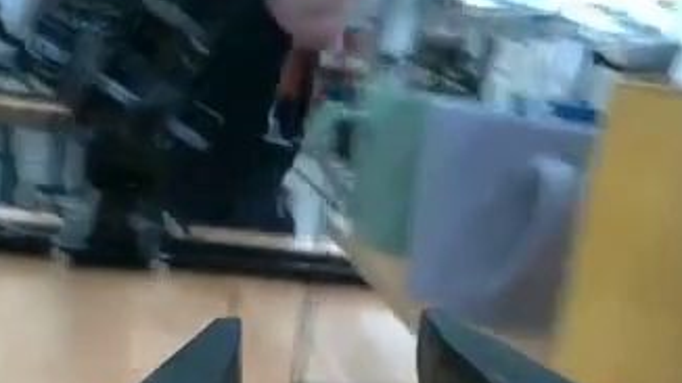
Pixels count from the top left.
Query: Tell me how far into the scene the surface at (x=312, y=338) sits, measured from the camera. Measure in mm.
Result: 642 mm.
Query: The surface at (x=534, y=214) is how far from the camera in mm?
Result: 315 mm.
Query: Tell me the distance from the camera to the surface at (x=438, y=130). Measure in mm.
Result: 334 mm.
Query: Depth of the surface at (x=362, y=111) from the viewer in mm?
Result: 440 mm.
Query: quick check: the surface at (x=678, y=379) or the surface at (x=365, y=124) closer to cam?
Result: The surface at (x=678, y=379).
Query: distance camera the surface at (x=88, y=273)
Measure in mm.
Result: 691 mm.
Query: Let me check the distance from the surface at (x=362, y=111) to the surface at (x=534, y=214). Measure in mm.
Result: 157 mm.
